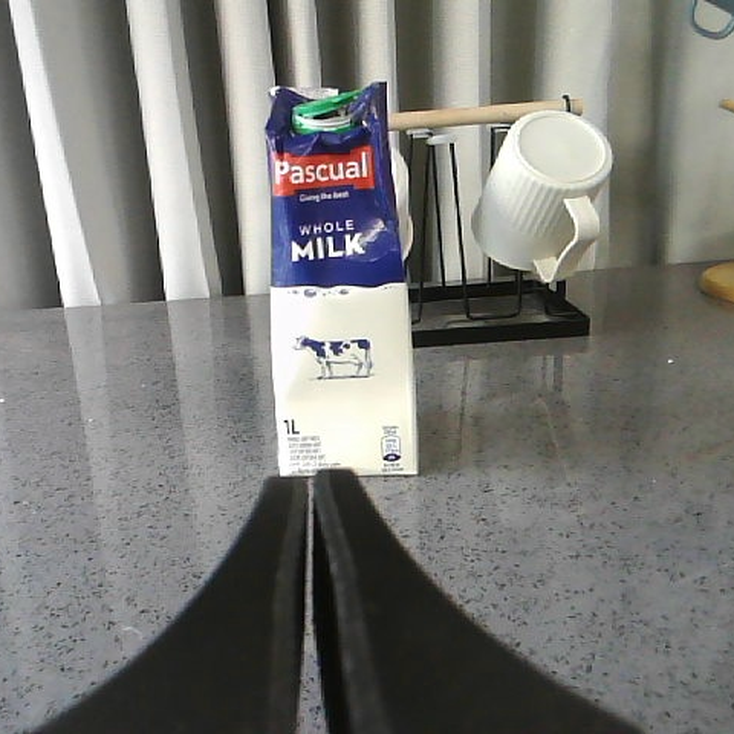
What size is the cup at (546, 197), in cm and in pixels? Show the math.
Physical span ≈ 11.8 cm
Edge pixels: (516, 268), (581, 118)
Span in the image = √((581 - 516)² + (268 - 118)²) = 163 px
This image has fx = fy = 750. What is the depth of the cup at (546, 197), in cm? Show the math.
Depth = focal length · physical span / span in the image = 750 · 11.8 / 163 = 54.3 cm
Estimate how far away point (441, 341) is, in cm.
59.3
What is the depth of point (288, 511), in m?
0.099
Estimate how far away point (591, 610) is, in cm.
29.5
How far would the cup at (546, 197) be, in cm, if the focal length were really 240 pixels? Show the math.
Depth = focal length · physical span / span in the image = 240 · 11.8 / 163 = 17.4 cm
